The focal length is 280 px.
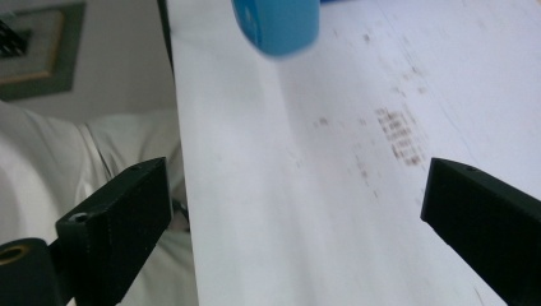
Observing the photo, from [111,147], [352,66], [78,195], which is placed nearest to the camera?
[352,66]

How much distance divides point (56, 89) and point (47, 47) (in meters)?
0.239

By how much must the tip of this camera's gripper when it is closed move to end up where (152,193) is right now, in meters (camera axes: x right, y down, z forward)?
(-0.044, 0.006, -0.030)

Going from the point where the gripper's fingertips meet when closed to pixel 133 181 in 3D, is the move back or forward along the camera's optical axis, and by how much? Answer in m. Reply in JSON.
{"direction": "back", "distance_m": 0.037}

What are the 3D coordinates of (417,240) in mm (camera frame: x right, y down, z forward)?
(138, 82, 257)

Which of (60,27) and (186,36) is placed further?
(60,27)

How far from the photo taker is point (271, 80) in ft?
1.135

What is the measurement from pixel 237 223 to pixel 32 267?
22.8 cm

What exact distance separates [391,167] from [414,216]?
0.052m

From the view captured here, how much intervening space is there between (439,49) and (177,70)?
1.115ft

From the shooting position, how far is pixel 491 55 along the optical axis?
34.6 cm

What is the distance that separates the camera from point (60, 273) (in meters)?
0.058

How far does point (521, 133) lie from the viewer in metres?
0.298

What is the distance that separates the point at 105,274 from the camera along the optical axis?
62 mm

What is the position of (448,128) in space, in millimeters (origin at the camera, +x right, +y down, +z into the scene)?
(197, -27, 305)

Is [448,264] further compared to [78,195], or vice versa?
[78,195]

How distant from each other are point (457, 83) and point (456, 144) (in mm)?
85

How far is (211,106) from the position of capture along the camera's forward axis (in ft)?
1.102

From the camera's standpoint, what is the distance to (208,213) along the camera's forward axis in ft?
0.920

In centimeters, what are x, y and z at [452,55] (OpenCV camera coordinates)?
(23.1, -12.3, 34.9)

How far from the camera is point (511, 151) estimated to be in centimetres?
29.0

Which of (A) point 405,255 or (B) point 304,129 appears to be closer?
(A) point 405,255

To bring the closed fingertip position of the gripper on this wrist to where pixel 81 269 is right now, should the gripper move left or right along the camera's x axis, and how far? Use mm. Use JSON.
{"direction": "left", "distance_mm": 50}

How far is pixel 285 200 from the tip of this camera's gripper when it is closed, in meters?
0.174

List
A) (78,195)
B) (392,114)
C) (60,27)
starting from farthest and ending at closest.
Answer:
(60,27)
(78,195)
(392,114)

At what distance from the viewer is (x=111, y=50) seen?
50.85 inches

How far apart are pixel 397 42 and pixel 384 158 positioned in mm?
172
